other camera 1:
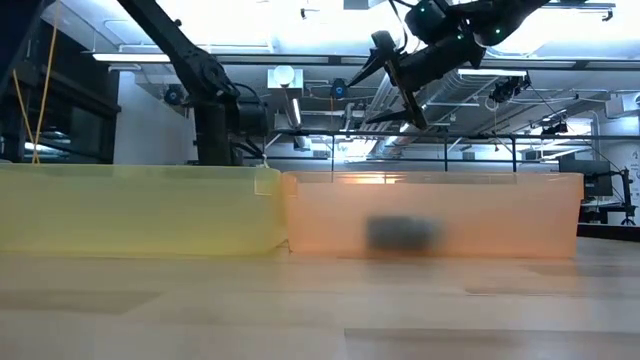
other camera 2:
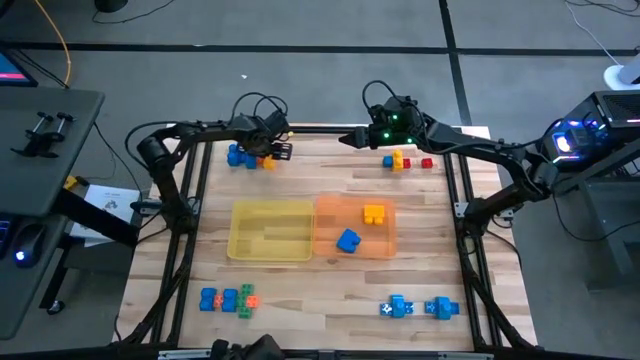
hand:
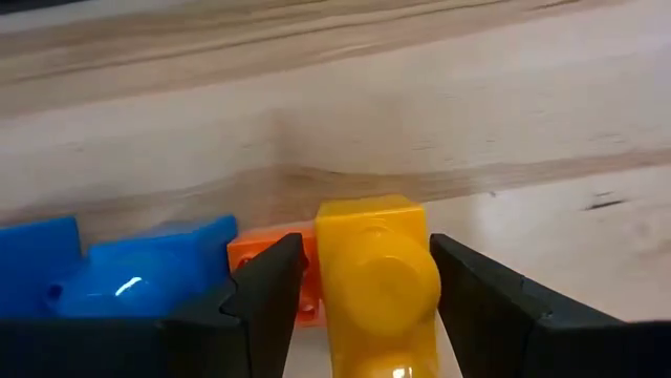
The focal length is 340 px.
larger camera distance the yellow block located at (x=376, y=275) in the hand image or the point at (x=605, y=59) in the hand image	the point at (x=605, y=59) in the hand image
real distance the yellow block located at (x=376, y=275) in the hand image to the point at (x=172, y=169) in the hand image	3.6 inches
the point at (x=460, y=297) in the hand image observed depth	3.3 inches
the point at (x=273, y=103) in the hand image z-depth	4.9 inches
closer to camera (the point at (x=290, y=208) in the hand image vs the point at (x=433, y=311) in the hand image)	the point at (x=433, y=311) in the hand image
